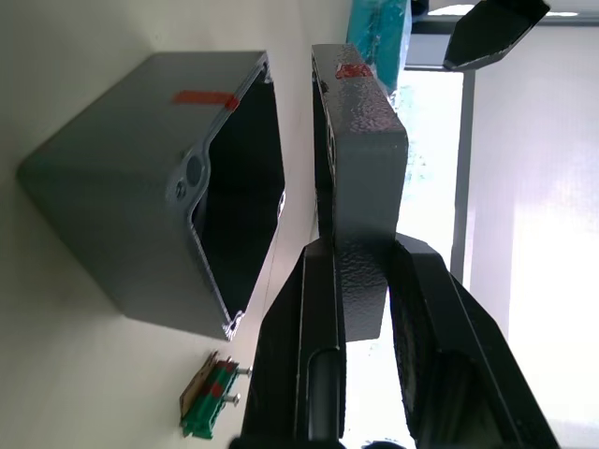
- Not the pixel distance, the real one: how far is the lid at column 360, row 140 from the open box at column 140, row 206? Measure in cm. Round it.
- roughly 5 cm
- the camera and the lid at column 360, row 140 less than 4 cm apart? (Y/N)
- N
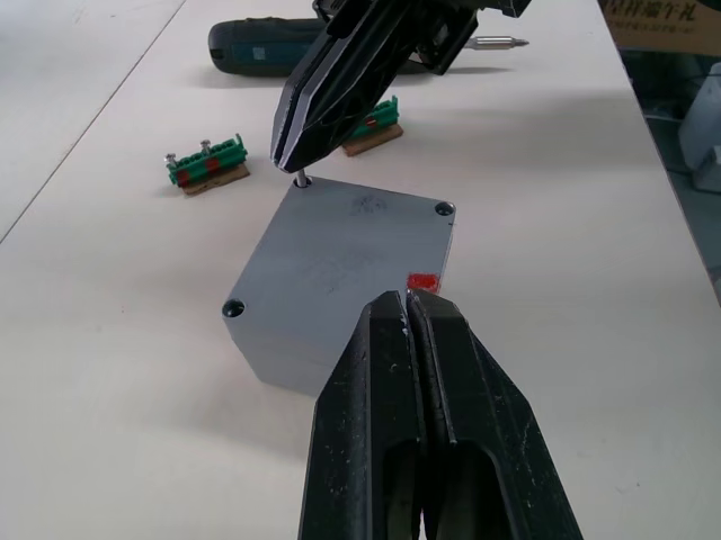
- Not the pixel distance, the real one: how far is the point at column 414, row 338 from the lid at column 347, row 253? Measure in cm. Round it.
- roughly 9 cm
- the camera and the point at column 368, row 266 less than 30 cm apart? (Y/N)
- Y
